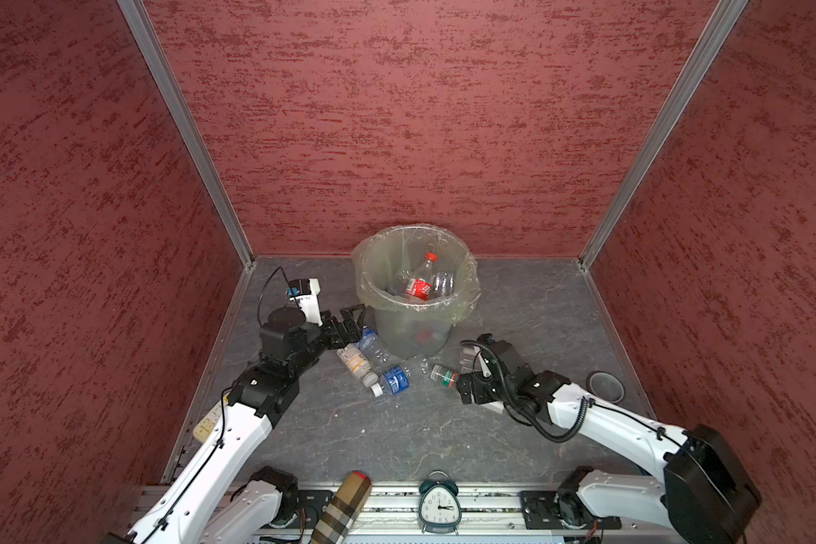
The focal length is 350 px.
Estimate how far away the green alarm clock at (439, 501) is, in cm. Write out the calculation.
Physical size ≈ 8.4 cm
Endpoints: (419, 501), (459, 501)
Apparent size = 459 - 419 = 40 px
Distance = focal length · physical size / apparent size = 350 · 8.4 / 40 = 73.5 cm
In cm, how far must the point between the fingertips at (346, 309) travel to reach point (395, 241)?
25.0
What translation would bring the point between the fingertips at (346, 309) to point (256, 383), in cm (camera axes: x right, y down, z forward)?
-10.2, 10.0, -21.8
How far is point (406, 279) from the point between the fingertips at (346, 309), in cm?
26.5
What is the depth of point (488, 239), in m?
1.20
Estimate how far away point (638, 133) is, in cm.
92.4
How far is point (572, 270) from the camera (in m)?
1.21
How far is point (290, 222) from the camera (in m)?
1.16
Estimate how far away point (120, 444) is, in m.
0.72
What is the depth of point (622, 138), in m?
0.94
